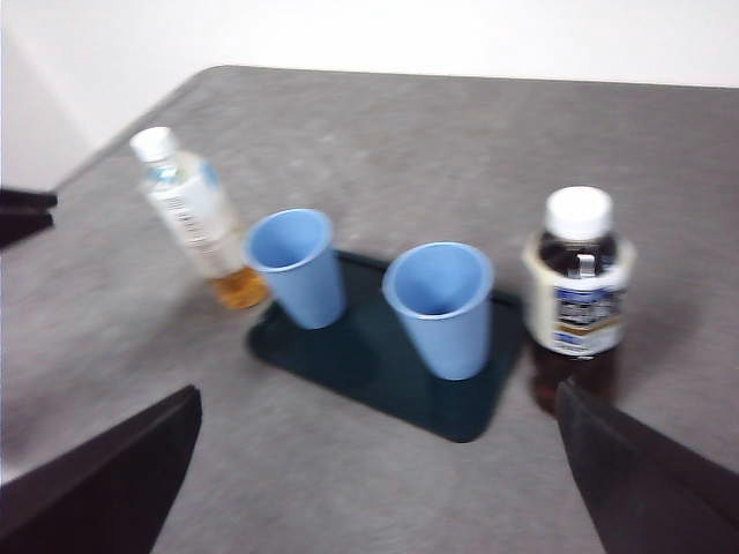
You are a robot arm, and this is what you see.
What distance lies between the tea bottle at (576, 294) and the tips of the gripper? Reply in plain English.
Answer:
Straight-line range from the fingertips to the tea bottle at (576, 294): 225mm.
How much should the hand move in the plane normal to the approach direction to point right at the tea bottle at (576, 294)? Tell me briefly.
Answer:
The gripper should go 119mm to the right and 52mm down.
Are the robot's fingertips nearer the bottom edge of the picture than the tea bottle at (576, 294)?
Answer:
Yes.
